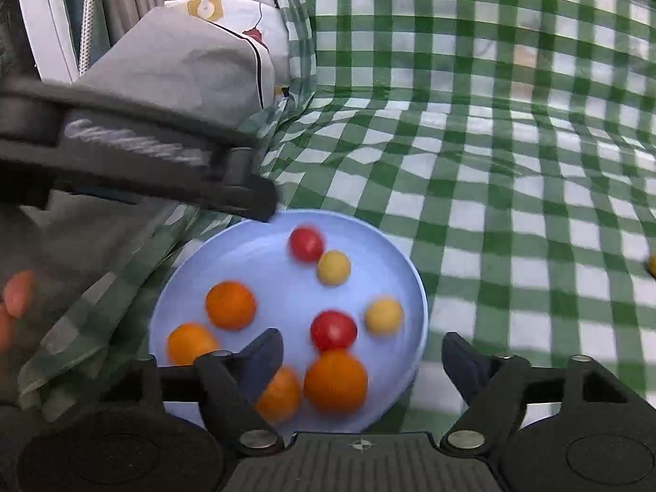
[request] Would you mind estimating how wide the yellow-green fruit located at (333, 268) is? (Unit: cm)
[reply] 2.4cm
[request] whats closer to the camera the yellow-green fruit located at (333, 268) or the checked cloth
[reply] the yellow-green fruit
